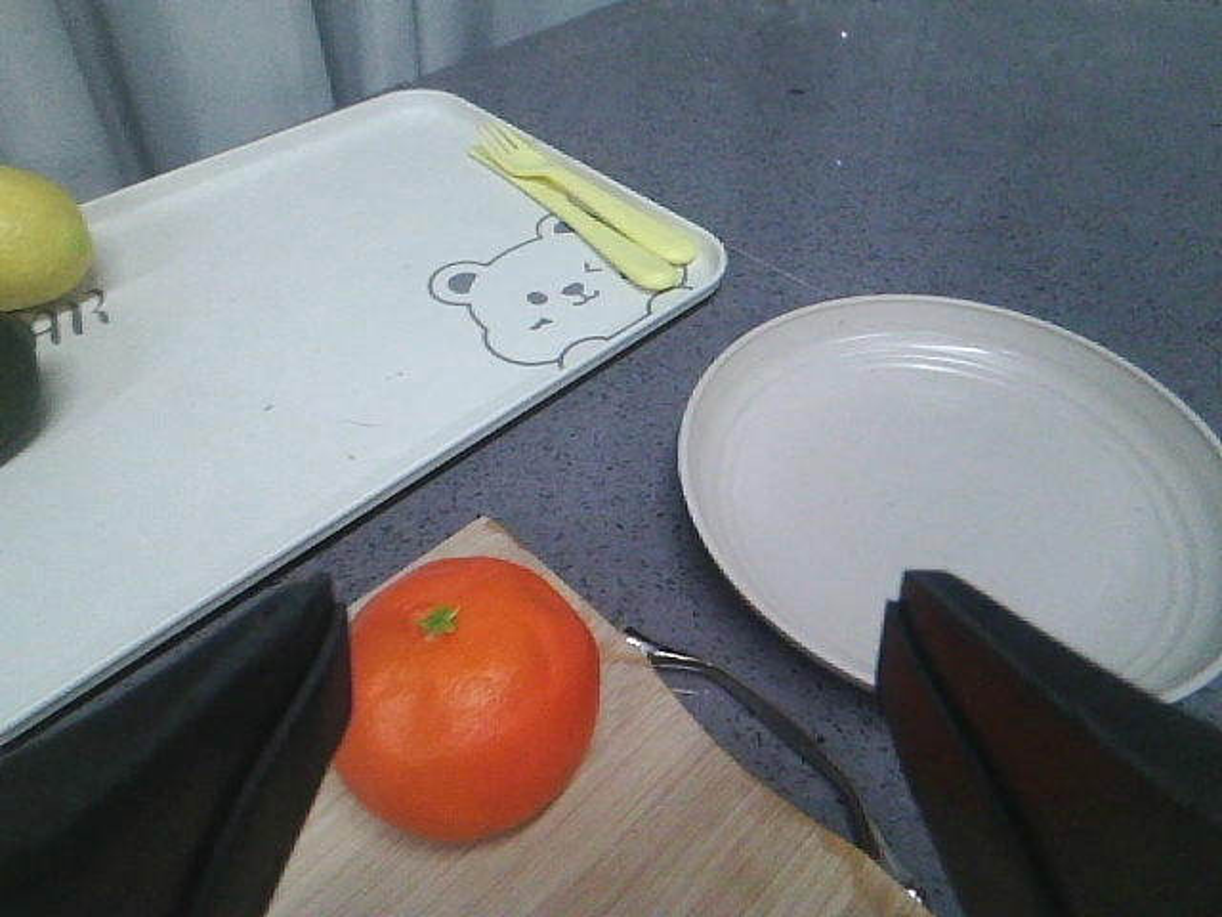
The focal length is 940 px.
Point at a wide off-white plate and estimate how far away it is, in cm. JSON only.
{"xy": [871, 438], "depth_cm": 38.2}
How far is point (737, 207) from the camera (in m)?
0.515
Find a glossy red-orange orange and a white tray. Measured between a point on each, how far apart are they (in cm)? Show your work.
Glossy red-orange orange: pixel (468, 734), depth ≈ 22.3 cm
White tray: pixel (308, 333), depth ≈ 42.2 cm
Gap in the image plane ≈ 15.2 cm
Depth gap = 42.2 − 22.3 = 19.9 cm
Total distance = √(gap in the image plane² + depth gap²) = √(15.2² + 19.9²) = 25.0 cm
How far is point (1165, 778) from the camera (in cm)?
6.7
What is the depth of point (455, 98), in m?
0.566
